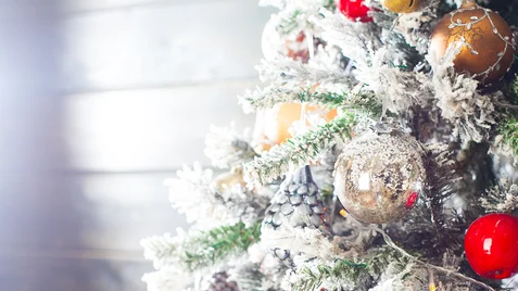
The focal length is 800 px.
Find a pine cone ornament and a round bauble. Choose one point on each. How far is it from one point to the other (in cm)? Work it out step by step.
Pine cone ornament: pixel (294, 209), depth ≈ 76.6 cm
Round bauble: pixel (379, 176), depth ≈ 68.2 cm
Gap in the image plane ≈ 7.6 cm
Depth gap = 76.6 − 68.2 = 8.4 cm
Straight-line distance = √(gap in the image plane² + depth gap²) = √(7.6² + 8.4²) = 11.3 cm
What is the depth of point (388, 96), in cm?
69.3
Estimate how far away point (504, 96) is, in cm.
72.3
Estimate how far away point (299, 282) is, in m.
0.69
